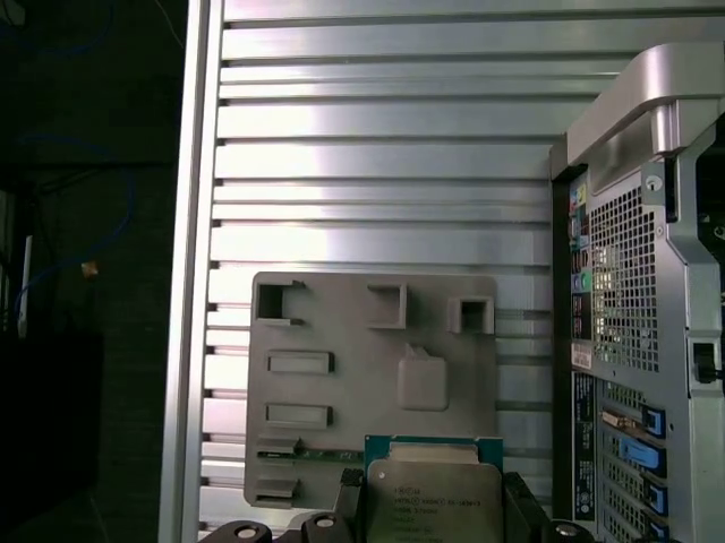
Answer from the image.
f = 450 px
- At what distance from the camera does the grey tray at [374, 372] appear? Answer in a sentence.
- In camera coordinates, the grey tray at [374, 372] has a depth of 0.391 meters.
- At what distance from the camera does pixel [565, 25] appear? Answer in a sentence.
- In camera coordinates, pixel [565, 25] has a depth of 0.405 meters.
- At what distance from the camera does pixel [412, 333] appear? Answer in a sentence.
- In camera coordinates, pixel [412, 333] has a depth of 0.393 meters.
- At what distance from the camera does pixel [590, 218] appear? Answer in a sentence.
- In camera coordinates, pixel [590, 218] has a depth of 0.336 meters.
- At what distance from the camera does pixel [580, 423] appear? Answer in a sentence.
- In camera coordinates, pixel [580, 423] has a depth of 0.359 meters.
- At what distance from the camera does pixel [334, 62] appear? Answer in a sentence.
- In camera coordinates, pixel [334, 62] has a depth of 0.423 meters.
